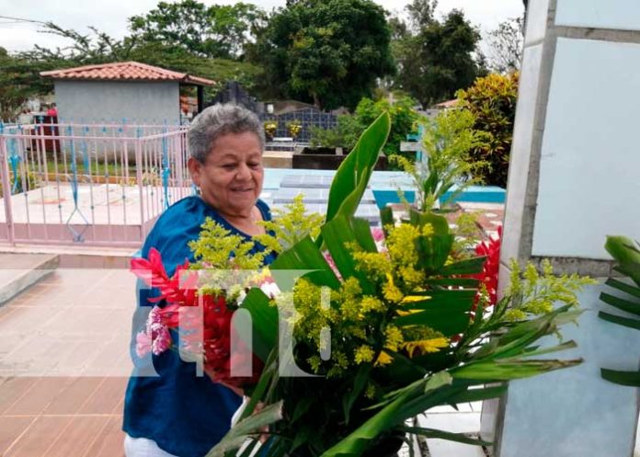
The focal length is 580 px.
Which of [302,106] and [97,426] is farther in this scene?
[302,106]

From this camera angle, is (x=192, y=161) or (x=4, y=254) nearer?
(x=192, y=161)

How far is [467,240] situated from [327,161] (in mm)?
10930

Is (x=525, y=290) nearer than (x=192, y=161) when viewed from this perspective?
Yes

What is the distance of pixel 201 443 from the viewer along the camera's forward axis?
1.42 m

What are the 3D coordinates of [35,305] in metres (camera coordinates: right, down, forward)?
(-2.27, 0.62, 4.60)

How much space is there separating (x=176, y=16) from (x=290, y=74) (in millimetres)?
11950

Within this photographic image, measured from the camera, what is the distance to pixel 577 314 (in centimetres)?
66

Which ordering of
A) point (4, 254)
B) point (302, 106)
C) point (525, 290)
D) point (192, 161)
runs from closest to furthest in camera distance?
point (525, 290), point (192, 161), point (4, 254), point (302, 106)

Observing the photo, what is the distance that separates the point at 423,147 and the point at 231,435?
41 cm

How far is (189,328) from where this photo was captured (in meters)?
0.72

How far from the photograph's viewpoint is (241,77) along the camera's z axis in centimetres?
2556

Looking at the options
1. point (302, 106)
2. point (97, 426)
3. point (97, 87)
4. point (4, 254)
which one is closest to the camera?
point (97, 426)

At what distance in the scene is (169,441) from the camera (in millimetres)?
1419

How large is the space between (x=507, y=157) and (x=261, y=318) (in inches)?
209

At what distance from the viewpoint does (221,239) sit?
2.27ft

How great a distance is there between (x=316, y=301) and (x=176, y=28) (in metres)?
37.6

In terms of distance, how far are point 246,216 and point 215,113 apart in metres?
0.30

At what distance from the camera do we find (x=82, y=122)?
1568 centimetres

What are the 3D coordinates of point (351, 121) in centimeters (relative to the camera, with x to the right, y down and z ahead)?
(74, -250, 1351)

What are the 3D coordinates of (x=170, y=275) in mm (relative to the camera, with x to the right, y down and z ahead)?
(-247, 77, 950)

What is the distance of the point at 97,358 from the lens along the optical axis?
3.71 meters

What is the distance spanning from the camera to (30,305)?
4.59 meters
